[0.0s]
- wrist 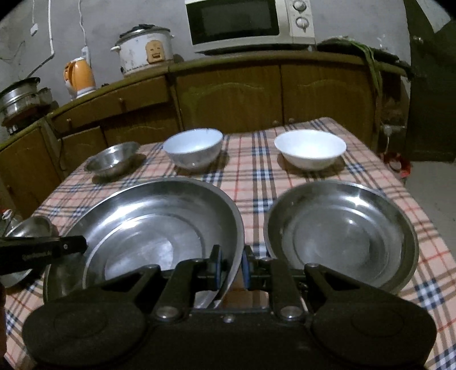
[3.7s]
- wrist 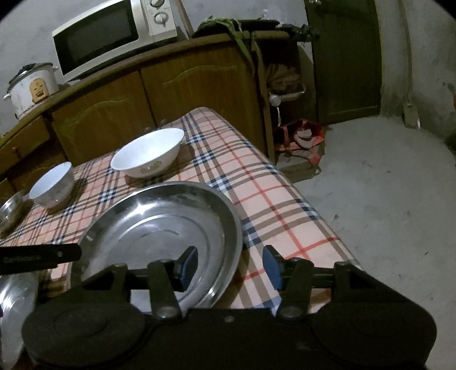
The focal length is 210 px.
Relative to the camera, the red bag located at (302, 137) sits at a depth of 95.8 cm.
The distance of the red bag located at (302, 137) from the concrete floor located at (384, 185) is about 48.4 cm.
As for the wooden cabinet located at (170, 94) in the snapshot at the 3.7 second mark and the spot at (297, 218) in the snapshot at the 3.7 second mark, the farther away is the wooden cabinet located at (170, 94) in the snapshot at the 3.7 second mark.
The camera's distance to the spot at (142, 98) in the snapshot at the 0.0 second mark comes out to 67.1 cm.
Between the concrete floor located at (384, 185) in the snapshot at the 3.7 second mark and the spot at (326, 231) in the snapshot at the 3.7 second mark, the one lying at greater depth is the concrete floor located at (384, 185) in the snapshot at the 3.7 second mark.
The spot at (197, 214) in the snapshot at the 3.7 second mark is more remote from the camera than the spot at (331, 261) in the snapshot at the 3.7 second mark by 7.7 cm.
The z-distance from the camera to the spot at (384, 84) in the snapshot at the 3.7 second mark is 130.3 cm.
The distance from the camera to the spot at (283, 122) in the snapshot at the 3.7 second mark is 94.8 cm.
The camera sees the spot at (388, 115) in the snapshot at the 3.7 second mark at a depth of 147.0 cm.
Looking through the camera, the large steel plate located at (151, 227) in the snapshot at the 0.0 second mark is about 21.3 cm away.
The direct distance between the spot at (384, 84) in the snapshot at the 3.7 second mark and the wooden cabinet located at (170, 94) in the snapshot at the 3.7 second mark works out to 185.6 cm.
